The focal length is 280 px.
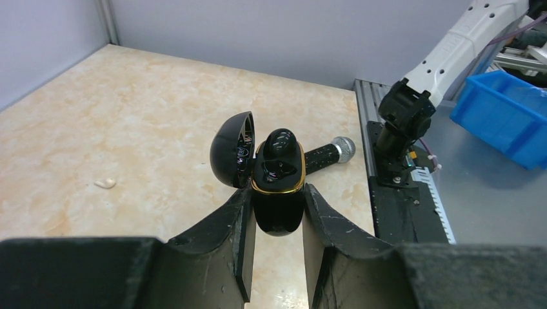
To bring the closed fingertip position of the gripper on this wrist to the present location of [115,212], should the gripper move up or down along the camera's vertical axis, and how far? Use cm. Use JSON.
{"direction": "down", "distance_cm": 6.5}

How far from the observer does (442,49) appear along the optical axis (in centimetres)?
45.3

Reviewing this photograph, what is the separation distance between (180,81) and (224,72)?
4.84 inches

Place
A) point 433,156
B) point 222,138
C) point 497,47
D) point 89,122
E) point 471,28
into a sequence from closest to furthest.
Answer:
1. point 222,138
2. point 471,28
3. point 89,122
4. point 433,156
5. point 497,47

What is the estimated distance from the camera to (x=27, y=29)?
0.574 meters

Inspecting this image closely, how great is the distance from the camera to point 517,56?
3.801ft

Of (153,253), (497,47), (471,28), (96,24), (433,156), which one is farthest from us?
(96,24)

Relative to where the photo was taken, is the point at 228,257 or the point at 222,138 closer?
the point at 228,257

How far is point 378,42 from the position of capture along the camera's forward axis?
2.453ft

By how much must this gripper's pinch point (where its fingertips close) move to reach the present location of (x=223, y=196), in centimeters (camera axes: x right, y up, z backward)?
(-8.8, -4.9, -30.3)

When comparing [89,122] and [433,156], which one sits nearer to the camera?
[89,122]

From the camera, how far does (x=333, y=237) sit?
0.079m

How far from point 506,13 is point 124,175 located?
2.114ft

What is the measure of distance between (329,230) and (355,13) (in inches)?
29.70

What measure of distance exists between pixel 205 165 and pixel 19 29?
482 millimetres

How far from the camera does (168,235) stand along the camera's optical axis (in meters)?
0.390

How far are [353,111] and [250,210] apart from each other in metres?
0.633

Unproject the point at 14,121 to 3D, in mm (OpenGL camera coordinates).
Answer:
(-486, 61, -509)

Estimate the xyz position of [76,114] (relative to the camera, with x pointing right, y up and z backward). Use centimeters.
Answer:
(-39.9, 8.0, -54.6)

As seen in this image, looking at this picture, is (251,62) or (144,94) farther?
(251,62)

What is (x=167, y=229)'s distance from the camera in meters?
0.397

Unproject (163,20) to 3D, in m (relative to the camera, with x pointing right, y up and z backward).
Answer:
(-0.323, 0.377, -0.779)

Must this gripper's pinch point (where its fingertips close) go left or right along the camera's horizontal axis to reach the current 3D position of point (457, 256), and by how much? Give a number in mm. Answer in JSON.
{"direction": "right", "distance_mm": 21}

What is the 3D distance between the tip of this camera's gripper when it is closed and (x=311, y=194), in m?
0.031

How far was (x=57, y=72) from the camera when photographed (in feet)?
2.148

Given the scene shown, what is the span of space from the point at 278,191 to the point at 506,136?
2.396 feet

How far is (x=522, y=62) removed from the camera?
1119mm
